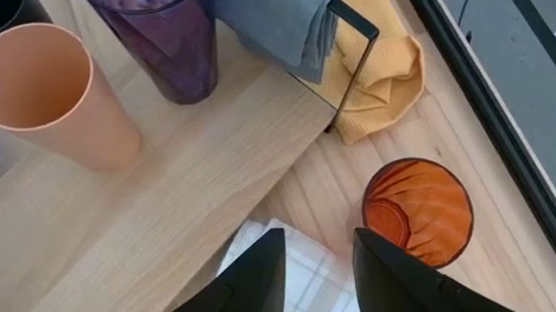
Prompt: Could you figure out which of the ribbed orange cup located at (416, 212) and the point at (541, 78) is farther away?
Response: the point at (541, 78)

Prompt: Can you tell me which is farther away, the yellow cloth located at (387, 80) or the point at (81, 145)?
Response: the yellow cloth located at (387, 80)

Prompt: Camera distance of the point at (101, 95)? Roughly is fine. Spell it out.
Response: twenty-seven centimetres

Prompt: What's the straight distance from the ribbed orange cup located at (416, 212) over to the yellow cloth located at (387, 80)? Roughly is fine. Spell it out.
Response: fifteen centimetres

